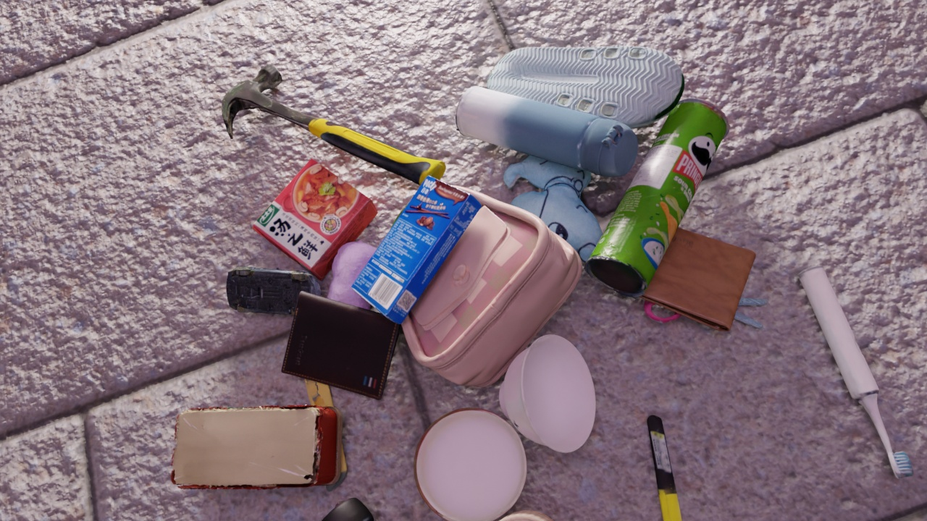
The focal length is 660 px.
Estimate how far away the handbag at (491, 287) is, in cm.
74.3
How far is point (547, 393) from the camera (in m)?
0.659
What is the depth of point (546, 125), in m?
0.736
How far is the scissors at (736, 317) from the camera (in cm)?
73.6
